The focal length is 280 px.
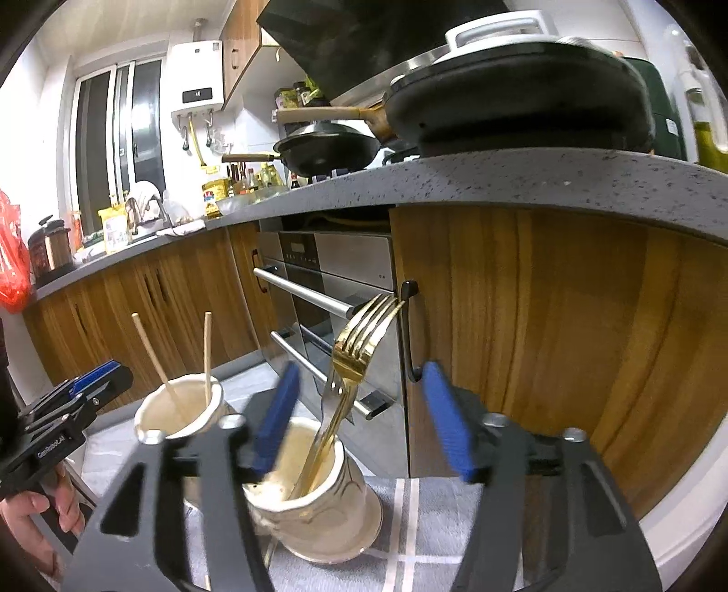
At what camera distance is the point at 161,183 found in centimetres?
135.9

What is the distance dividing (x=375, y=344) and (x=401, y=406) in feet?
1.16

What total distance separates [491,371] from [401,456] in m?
0.36

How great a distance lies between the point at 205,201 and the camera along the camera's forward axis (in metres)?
1.36

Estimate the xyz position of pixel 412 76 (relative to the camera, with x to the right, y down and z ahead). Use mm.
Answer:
(41, -175, 167)

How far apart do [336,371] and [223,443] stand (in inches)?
4.07

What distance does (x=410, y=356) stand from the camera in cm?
38.0

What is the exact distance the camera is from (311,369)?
0.64 metres

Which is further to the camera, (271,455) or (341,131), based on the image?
(341,131)

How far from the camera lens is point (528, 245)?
207 millimetres

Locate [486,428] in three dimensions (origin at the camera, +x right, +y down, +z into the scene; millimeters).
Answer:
(38, 40, 73)

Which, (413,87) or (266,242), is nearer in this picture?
(413,87)

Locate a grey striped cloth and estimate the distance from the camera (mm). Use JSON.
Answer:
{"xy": [410, 524], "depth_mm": 190}

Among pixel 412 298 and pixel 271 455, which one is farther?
pixel 412 298

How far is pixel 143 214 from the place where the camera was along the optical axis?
1143 millimetres

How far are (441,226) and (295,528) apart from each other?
294 mm

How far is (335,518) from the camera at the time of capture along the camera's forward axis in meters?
0.14

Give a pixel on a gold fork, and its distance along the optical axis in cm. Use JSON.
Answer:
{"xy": [360, 346], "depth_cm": 15.7}

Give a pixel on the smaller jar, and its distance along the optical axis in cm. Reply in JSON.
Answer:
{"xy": [314, 492], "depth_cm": 13.3}

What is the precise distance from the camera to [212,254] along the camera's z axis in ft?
3.73
